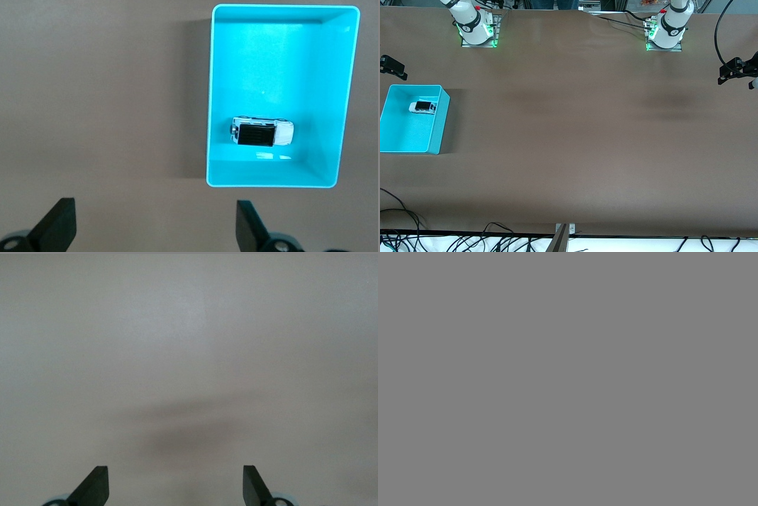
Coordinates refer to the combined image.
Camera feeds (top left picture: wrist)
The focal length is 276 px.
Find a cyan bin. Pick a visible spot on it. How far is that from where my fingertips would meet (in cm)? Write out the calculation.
Where the fingertips would meet: at (157, 206), depth: about 16.4 cm
Cyan bin: at (344, 92), depth: about 45.8 cm
Ahead = object depth - fingertip depth = 45.8 - 16.4 = 29.4 cm
Right of the fingertips: about 29.5 cm
Down from the fingertips: about -8.4 cm
Total distance = sqrt(ahead^2 + right^2 + down^2) = sqrt(29.4^2 + 29.5^2 + (-8.4)^2) = 42.5 cm
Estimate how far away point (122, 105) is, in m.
0.581
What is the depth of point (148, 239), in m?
0.640
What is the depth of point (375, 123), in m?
0.580
